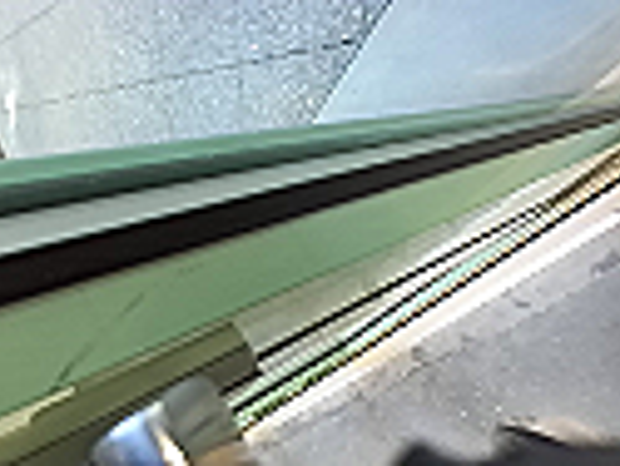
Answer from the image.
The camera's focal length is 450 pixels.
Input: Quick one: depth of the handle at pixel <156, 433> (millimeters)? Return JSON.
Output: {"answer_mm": 154}
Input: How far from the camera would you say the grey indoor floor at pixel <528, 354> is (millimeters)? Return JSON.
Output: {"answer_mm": 1065}
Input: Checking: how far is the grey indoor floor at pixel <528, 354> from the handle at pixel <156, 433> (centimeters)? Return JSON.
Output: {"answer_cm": 109.1}
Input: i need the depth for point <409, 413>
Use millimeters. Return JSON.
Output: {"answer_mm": 1397}
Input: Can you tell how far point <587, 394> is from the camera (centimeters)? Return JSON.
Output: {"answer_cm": 98.7}
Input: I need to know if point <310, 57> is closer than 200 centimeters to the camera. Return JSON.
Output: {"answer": true}
